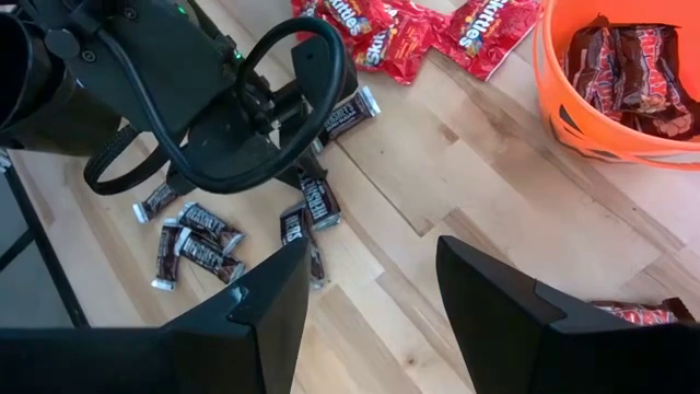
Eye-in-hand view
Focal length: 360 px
Operator question: is the chocolate bar near (x=164, y=282) to the gripper's left in this view?
Yes
In this picture, the brown PayDay bar near (x=195, y=218) is left of the gripper or right?
Left
How does the arm need to move the fingertips, in the gripper frame, to reach the orange bucket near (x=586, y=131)? Use cm.
13.1 cm to the right, 1.7 cm up and 11.4 cm forward
In the camera on the hand, the chocolate bar near (x=164, y=282) is how much up or down from the gripper center line? Use cm.
17.1 cm down
Is the chocolate bar near (x=164, y=282) beyond where the jaws end up after a 50 cm advance along their pointing direction?
No
Along the gripper's pointing direction, would the brown PayDay bar near (x=195, y=218) lie beyond a 40 cm advance?
No
